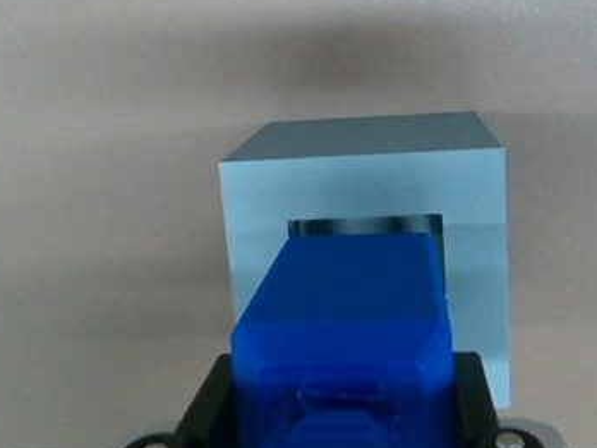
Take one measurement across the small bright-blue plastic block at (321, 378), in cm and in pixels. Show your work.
Actual size ≈ 4.5 cm
Edges: (234, 382), (454, 373)
Size in the image = √((454 − 234)² + (382 − 373)²) = 220 px
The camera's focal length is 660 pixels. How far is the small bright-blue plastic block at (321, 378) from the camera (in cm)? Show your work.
Depth = focal length × actual size ÷ size in the image = 660 × 4.5 ÷ 220 = 13.5 cm
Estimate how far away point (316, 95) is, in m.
0.28
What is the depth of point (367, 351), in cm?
13.7
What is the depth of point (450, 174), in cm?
20.5
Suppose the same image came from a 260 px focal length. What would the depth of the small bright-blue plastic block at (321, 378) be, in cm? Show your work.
Depth = focal length × actual size ÷ size in the image = 260 × 4.5 ÷ 220 = 5.3 cm
